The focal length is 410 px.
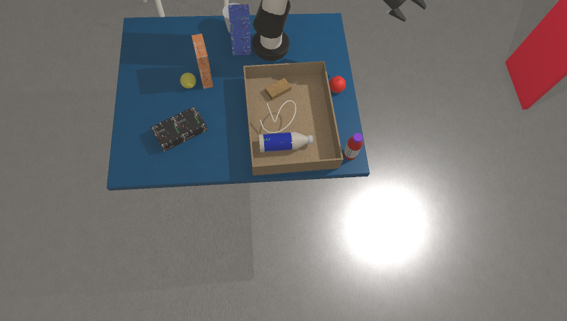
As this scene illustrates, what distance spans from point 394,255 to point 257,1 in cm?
173.6

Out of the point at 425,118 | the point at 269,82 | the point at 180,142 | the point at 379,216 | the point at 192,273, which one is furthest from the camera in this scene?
the point at 425,118

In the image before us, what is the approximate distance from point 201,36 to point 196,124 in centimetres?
29.8

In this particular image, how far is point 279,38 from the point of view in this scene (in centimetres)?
152.8

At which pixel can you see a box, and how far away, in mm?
(277,89), 1500 mm

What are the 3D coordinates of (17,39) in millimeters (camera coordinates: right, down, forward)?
(-1542, -700, 2366)

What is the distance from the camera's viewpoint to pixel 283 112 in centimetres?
148.9

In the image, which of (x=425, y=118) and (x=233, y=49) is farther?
(x=425, y=118)

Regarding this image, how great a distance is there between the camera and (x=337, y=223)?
2018 millimetres

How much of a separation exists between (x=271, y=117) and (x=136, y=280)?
1015mm

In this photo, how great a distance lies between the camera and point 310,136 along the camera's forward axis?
1.404 metres

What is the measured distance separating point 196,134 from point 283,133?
303 millimetres

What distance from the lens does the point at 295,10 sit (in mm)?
2574

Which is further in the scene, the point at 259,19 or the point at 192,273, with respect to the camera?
the point at 192,273

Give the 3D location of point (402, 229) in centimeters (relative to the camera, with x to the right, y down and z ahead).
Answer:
(58.9, 34.3, 202.3)

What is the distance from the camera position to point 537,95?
2.224 metres

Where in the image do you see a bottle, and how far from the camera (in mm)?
[353, 146], 1343 mm

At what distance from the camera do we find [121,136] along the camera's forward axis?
141.6 cm

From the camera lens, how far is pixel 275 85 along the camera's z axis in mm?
1506
